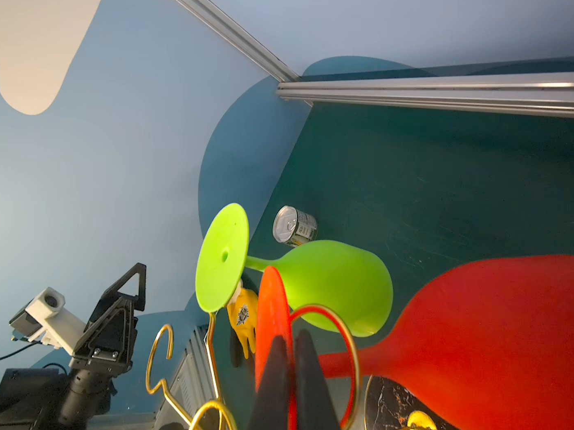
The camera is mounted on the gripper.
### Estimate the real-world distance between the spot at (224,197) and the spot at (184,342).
17.5 in

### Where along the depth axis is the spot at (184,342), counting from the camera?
34.2 in

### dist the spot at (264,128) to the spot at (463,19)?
20.4 in

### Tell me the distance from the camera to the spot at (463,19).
11.6 in

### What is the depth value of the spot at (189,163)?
27.0 in

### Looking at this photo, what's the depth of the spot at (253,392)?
23.3 in

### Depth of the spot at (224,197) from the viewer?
29.9 in

